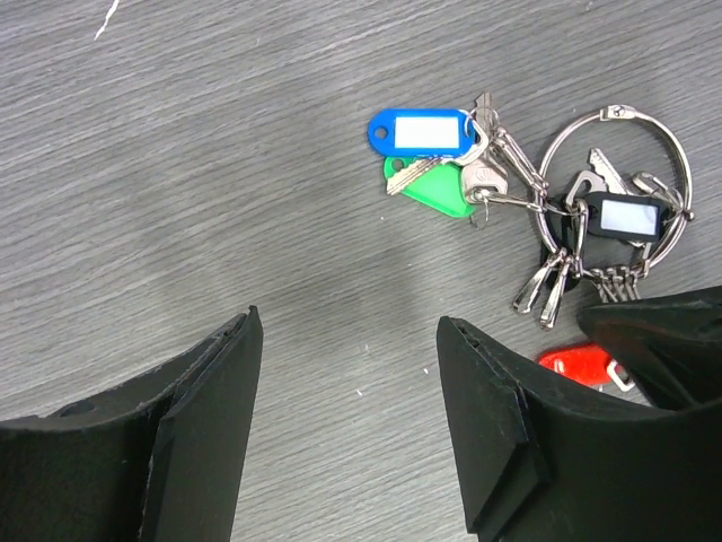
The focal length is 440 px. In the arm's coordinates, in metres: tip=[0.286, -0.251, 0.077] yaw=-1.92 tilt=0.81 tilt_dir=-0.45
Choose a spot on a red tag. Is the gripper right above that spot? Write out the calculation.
Red tag: pixel (582, 364)
Going straight down, the gripper lands at: (340, 302)
Offset right in the picture ≈ 0.122 m
Offset up in the picture ≈ -0.033 m
Picture right, in the arm's axes = (cos(yaw), sin(yaw)) = (cos(-1.92), sin(-1.92)) = (-0.342, -0.940)
Picture up, in the arm's axes = (-sin(yaw), cos(yaw)) = (0.940, -0.342)
Move = offset right × picture right + offset up × picture up = 0.122 × (-0.342, -0.940) + (-0.033) × (0.940, -0.342) = (-0.073, -0.103) m
Target = tip + move = (0.286, -0.251) + (-0.073, -0.103) = (0.213, -0.354) m
Distance to move = √((-0.073)² + (-0.103)²) = 0.126 m
Lined up (within 0.02 m)? 0.126 ≥ 0.02, so no
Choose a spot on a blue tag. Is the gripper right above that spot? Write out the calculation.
Blue tag: pixel (399, 132)
Going straight down, the gripper lands at: (340, 302)
Offset right in the picture ≈ 0.027 m
Offset up in the picture ≈ 0.078 m
Picture right, in the arm's axes = (cos(yaw), sin(yaw)) = (cos(-1.92), sin(-1.92)) = (-0.342, -0.940)
Picture up, in the arm's axes = (-sin(yaw), cos(yaw)) = (0.940, -0.342)
Move = offset right × picture right + offset up × picture up = 0.027 × (-0.342, -0.940) + 0.078 × (0.940, -0.342) = (0.064, -0.052) m
Target = tip + move = (0.286, -0.251) + (0.064, -0.052) = (0.350, -0.303) m
Distance to move = √(0.064² + (-0.052)²) = 0.082 m
Lined up (within 0.02 m)? 0.082 ≥ 0.02, so no
